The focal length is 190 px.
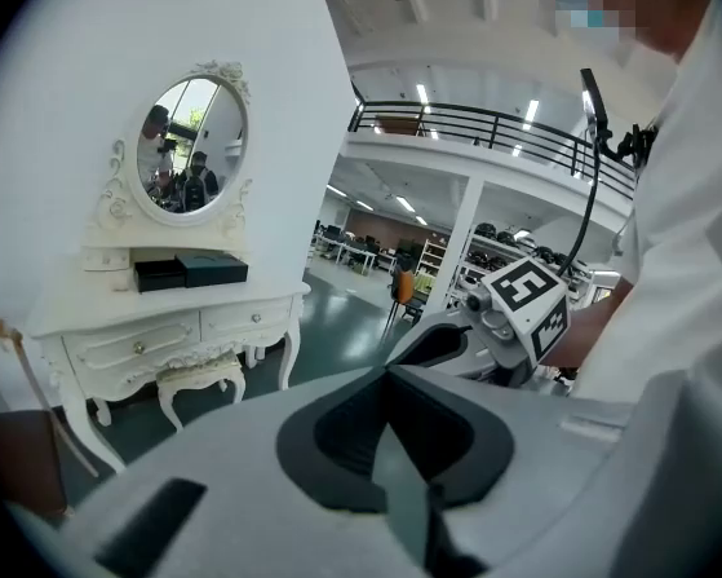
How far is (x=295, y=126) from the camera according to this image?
98.6cm

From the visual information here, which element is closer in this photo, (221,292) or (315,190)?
(221,292)

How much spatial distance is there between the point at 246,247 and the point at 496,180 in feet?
10.409

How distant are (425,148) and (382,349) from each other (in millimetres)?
3103

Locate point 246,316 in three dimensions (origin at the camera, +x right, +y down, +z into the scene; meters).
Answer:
(-0.470, 0.114, 0.746)

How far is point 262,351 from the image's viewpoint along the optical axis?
1482mm

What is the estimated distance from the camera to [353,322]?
9.534 feet

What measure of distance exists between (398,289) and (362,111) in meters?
3.595

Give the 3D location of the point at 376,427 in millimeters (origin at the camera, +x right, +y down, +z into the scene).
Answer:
(7, 78, 98)

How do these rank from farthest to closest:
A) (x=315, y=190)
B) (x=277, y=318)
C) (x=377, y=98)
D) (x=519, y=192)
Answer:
(x=377, y=98) > (x=519, y=192) > (x=315, y=190) > (x=277, y=318)

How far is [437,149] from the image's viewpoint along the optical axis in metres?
2.452

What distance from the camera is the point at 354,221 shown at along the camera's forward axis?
6.430m

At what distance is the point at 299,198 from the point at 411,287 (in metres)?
2.022

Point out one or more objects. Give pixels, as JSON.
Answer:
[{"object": "small stool", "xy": [202, 371]}]

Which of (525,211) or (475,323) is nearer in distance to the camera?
(475,323)

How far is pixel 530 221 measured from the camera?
9.469 feet

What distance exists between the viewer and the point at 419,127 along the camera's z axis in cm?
273.1

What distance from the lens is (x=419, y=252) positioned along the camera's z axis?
6057 mm
